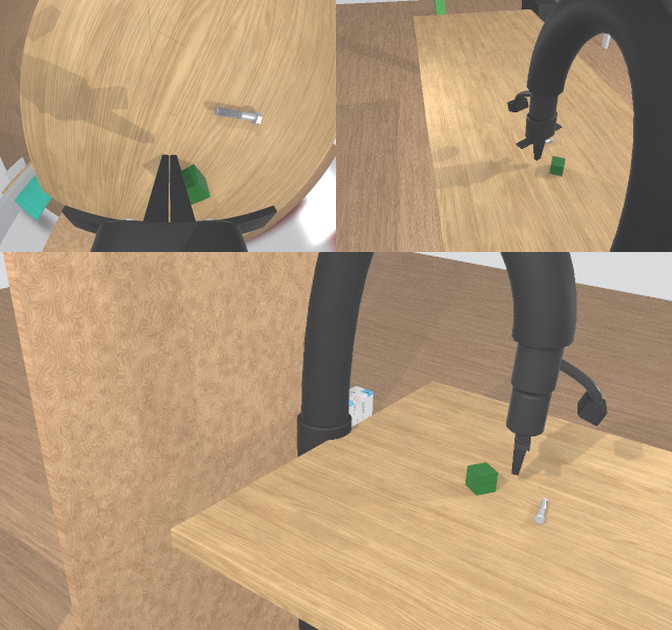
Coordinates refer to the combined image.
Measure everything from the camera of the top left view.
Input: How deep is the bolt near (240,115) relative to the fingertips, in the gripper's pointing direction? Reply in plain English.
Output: The fingertips would come level with the bolt near (240,115) after a forward move of 7 mm.
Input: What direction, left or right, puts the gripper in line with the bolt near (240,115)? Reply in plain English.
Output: To grasp the bolt near (240,115), the jaws have to slide right.
